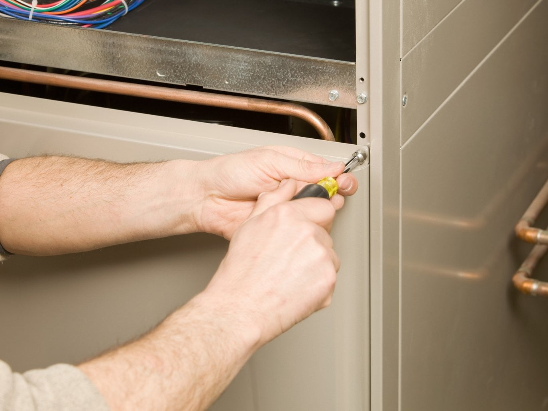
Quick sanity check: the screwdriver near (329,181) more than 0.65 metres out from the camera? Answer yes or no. Yes
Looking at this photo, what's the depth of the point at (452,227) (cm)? 155.2 centimetres or so.
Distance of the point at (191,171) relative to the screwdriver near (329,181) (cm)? Somewhere around 20.2 centimetres.
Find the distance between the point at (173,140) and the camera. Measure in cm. I'd say 139.4 centimetres.
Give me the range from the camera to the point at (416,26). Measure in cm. Close to 132.0 centimetres.
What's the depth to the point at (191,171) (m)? Around 1.365 metres.
